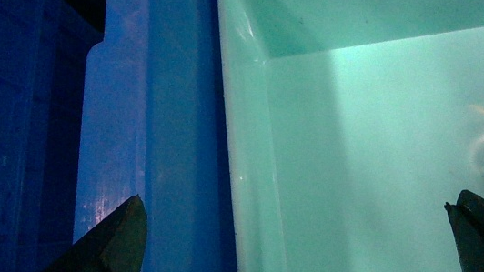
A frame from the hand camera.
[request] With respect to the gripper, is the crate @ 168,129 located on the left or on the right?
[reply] Confirmed: left.
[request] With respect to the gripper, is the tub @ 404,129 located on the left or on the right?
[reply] Confirmed: right.
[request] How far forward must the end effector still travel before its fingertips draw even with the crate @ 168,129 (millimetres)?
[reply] About 32 millimetres.
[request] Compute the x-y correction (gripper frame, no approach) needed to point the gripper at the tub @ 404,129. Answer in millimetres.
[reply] You'd move 79 millimetres right and 52 millimetres down.
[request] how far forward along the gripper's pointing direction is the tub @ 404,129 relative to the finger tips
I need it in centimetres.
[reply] About 13.0 centimetres, forward only.
